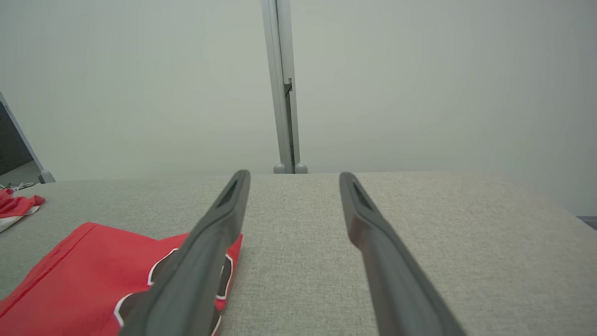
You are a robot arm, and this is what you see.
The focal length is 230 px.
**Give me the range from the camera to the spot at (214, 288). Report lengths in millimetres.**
67

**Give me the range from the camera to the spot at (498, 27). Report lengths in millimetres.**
502

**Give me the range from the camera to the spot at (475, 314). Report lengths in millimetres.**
180

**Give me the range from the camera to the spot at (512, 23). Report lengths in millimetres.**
494

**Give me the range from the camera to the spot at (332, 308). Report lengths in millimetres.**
192

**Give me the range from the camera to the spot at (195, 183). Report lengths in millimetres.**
423

